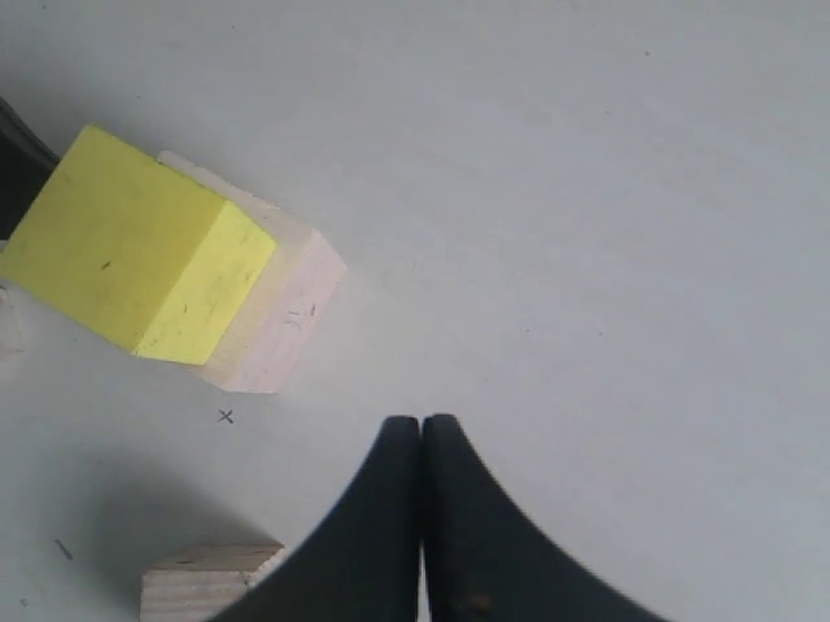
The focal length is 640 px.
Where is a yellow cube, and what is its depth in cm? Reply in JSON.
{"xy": [145, 255], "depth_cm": 21.5}
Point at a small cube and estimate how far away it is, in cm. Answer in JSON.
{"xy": [195, 583], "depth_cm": 28.1}
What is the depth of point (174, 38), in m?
0.39
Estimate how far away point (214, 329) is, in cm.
26.0
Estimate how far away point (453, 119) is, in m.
0.37
